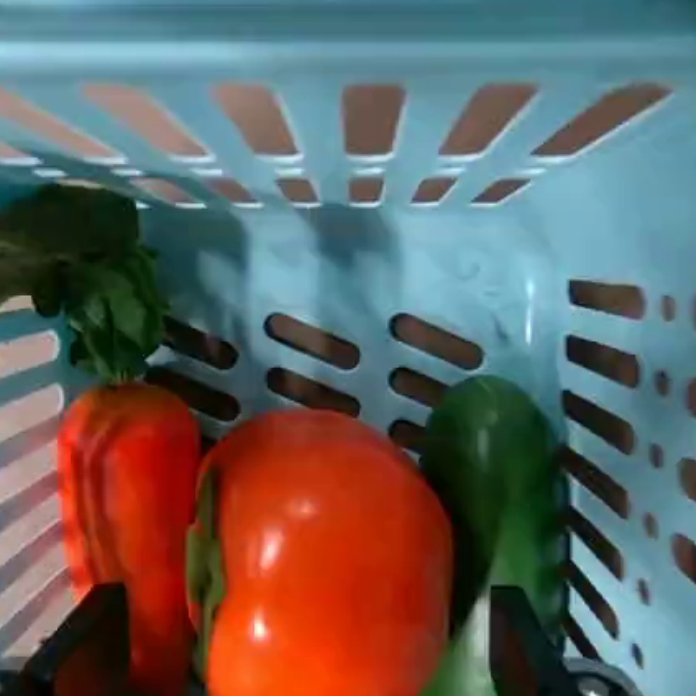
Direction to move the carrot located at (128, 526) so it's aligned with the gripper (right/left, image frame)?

right

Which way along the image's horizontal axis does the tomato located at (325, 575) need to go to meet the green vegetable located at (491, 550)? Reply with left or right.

right

